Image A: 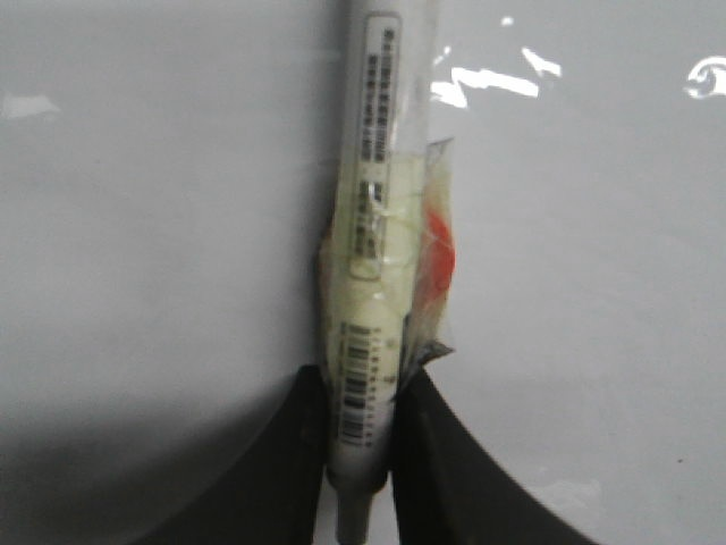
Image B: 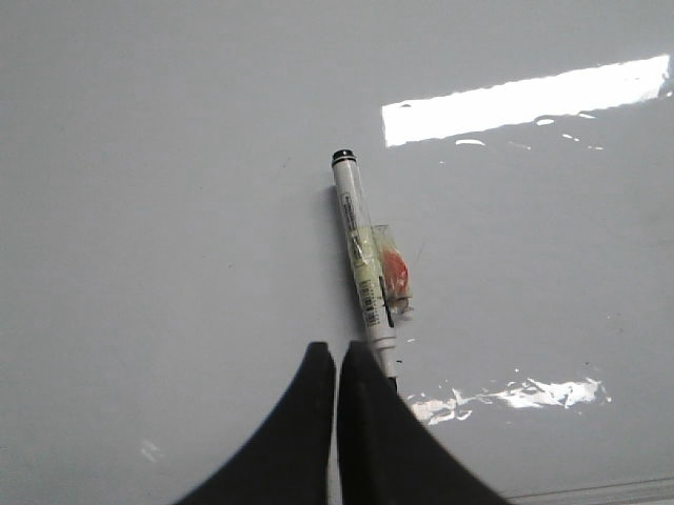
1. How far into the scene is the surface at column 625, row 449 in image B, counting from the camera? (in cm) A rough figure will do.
Approx. 26 cm
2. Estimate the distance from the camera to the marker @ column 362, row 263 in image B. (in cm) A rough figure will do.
Approx. 28 cm
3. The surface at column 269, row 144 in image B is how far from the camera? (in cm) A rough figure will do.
Approx. 33 cm
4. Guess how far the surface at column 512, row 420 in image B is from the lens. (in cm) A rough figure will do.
Approx. 27 cm
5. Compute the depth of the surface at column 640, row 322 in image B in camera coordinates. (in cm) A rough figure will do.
Approx. 28 cm
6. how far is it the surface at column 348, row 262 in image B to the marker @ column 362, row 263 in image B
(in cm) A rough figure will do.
Approx. 3 cm
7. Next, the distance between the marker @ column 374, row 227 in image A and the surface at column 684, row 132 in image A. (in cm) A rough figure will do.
Approx. 8 cm
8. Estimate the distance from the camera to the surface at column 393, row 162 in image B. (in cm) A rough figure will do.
Approx. 32 cm
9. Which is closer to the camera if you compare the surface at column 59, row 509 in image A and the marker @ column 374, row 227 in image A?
The marker @ column 374, row 227 in image A
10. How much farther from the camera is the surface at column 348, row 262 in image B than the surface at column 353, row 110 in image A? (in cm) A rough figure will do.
21 cm
